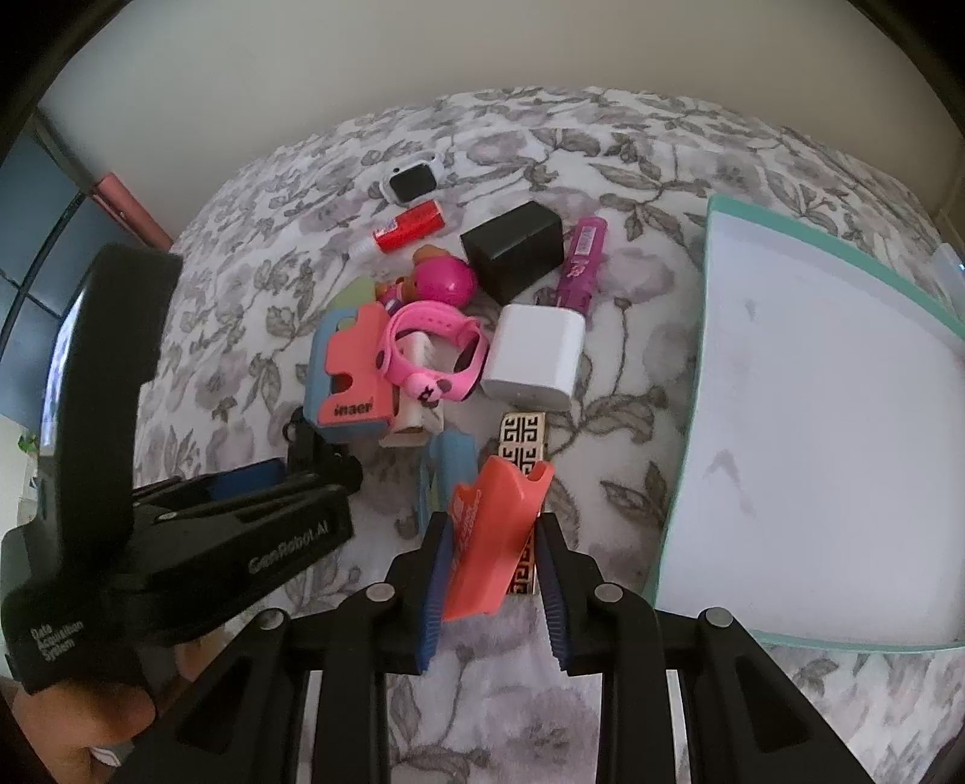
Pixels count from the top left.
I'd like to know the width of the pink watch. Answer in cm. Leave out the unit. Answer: 4.8
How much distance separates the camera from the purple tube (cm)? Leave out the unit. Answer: 19.1
